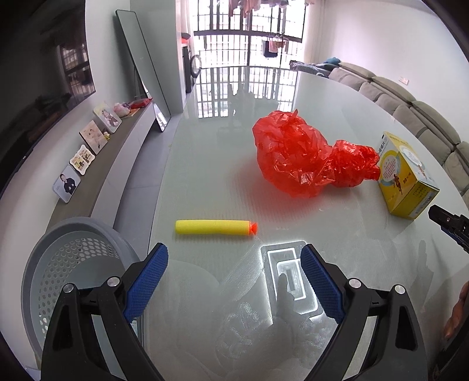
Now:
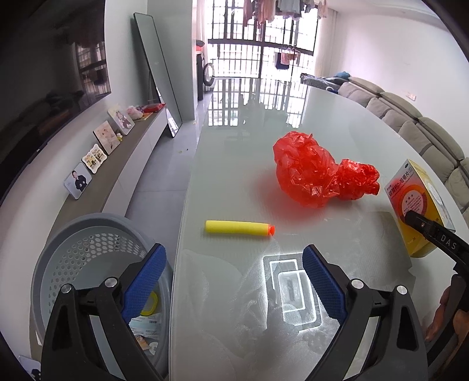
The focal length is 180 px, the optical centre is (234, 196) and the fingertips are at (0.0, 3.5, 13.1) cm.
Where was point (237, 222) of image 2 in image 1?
[213, 220]
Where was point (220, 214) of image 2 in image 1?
[198, 211]
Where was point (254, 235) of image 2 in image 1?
[233, 234]
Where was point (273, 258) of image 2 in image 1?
[256, 260]
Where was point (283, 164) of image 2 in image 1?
[265, 147]
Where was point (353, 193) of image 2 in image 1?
[351, 179]
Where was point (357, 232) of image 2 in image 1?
[358, 224]
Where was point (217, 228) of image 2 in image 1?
[188, 229]
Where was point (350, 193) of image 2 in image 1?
[347, 179]
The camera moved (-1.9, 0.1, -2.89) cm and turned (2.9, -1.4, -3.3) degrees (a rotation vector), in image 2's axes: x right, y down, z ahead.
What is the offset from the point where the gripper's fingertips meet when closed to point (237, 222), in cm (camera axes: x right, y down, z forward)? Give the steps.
Same point in image 1: (213, 220)
Lens distortion: small
Corrected for the turn = (213, 220) rotated by (-2.9, 1.4, 3.3) degrees = (216, 228)
Shift in x = 216 − 237 = -21 px
Pixels from centre = 216 − 234 = -18 px
Depth = (focal length × move right − pixels from centre × move ahead) / shift = (180 × (-1.9) − (-18) × (-2.89)) / (-21) = (-342 − 52.02) / (-21) = -394.02 / (-21) = 18.8 cm
Right of the camera = (x − centre x) × depth / focal length = (237 − 234) × 18.8 / 180 = 0.3 cm
Down from the camera = (y − centre y) × depth / focal length = (222 − 196) × 18.8 / 180 = 2.7 cm
Offset = (right, down, depth) − fingertips = (0.3, 2.7, 18.8) − (0.0, 3.5, 13.1) = (0.3, -0.8, 5.7) cm
Between the fingers? no
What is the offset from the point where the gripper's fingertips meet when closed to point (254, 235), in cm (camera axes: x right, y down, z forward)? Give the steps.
Same point in image 1: (233, 234)
Lens distortion: small
Corrected for the turn = (233, 234) rotated by (-2.9, 1.4, 3.3) degrees = (235, 244)
Shift in x = 235 − 254 = -19 px
Pixels from centre = 235 − 234 = 1 px
Depth = (focal length × move right − pixels from centre × move ahead) / shift = (180 × (-1.9) − 1 × (-2.89)) / (-19) = (-342 − (-2.89)) / (-19) = -339.11 / (-19) = 17.8 cm
Right of the camera = (x − centre x) × depth / focal length = (254 − 234) × 17.8 / 180 = 2.0 cm
Down from the camera = (y − centre y) × depth / focal length = (235 − 196) × 17.8 / 180 = 3.9 cm
Offset = (right, down, depth) − fingertips = (2.0, 3.9, 17.8) − (0.0, 3.5, 13.1) = (2.0, 0.4, 4.7) cm
Between the fingers? no
